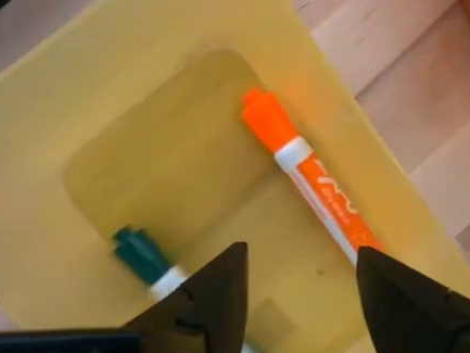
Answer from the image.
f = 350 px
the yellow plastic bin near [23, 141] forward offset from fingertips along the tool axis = 6.7 cm
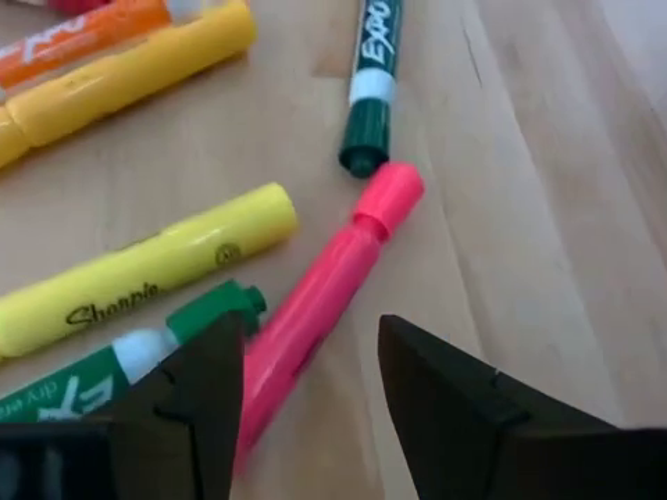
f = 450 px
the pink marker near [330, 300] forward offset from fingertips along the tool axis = 2.9 cm
